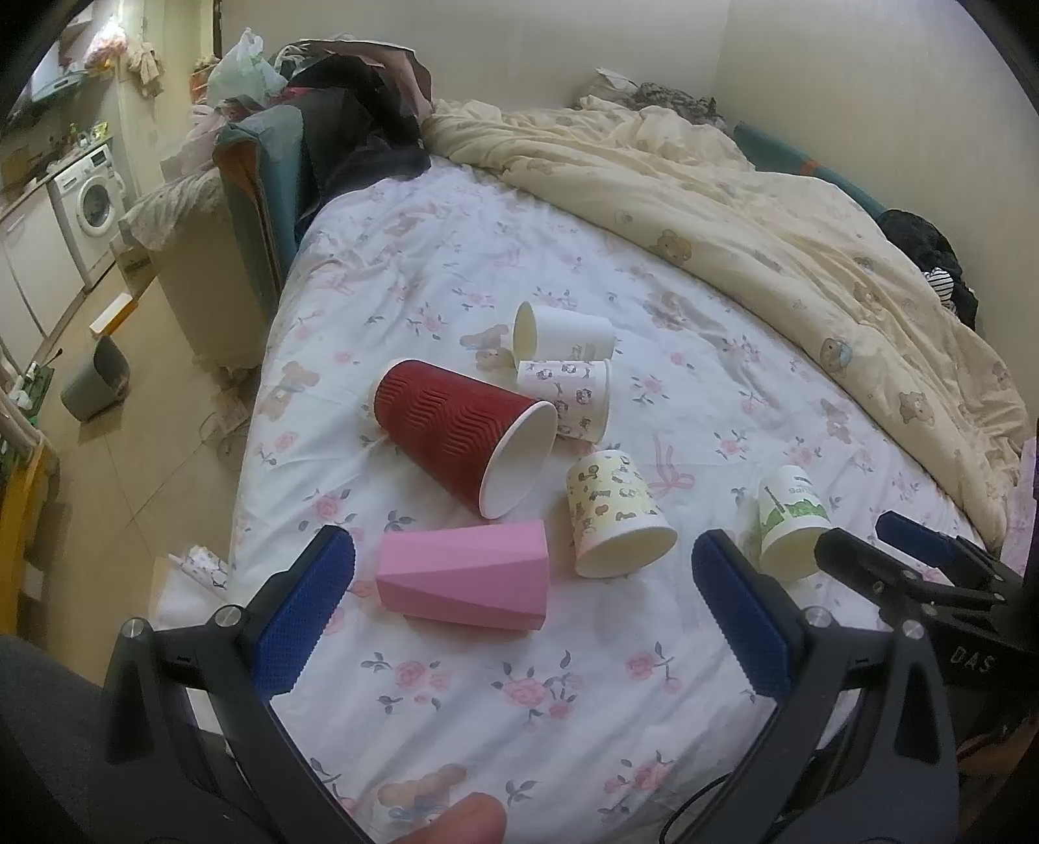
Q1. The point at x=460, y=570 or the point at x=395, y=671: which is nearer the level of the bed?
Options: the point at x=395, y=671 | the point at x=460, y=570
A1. the point at x=395, y=671

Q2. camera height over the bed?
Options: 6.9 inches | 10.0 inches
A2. 10.0 inches

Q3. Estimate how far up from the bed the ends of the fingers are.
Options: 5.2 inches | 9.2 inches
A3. 5.2 inches

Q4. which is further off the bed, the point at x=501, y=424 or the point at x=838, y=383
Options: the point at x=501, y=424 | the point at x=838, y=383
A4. the point at x=501, y=424

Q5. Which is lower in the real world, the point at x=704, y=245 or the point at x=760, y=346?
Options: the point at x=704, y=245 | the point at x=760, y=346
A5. the point at x=760, y=346

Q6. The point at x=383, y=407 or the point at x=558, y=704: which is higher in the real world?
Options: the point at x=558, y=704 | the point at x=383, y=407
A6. the point at x=383, y=407

